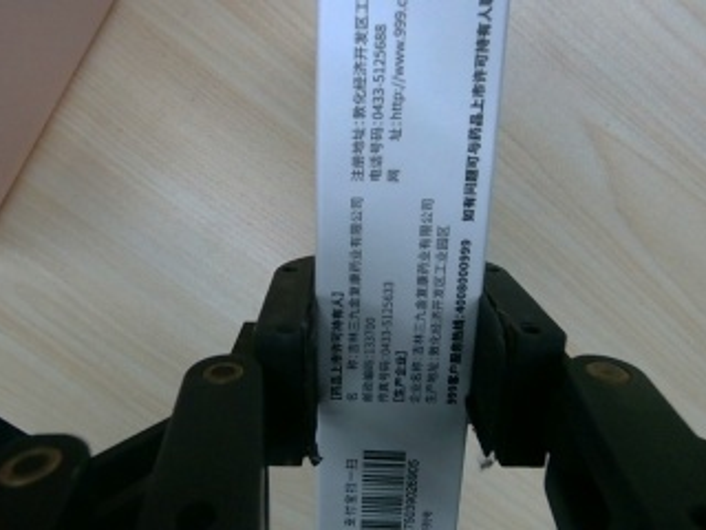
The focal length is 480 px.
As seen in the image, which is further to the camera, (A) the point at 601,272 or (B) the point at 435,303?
(A) the point at 601,272

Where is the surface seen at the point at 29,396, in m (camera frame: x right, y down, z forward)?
(-0.150, 0.061, 0.218)

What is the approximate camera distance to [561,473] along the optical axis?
66 millimetres

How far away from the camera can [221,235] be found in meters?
0.198

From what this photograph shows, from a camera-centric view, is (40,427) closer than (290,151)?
No

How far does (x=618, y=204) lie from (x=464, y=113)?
0.159 metres

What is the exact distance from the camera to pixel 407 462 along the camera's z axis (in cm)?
8.8

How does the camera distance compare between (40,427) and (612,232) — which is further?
(40,427)

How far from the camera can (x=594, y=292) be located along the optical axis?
201mm

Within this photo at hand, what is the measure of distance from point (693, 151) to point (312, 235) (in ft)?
0.501

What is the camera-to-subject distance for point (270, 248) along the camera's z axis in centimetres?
19.9

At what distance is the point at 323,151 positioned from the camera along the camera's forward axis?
64mm

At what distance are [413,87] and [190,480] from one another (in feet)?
0.174

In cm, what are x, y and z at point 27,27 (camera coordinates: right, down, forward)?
(-9.6, -7.0, 13.8)

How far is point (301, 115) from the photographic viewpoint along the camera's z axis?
0.185 metres

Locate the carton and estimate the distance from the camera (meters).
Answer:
(407, 166), 0.064 meters

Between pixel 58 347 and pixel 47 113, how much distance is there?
0.102 m

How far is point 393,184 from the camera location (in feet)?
0.212
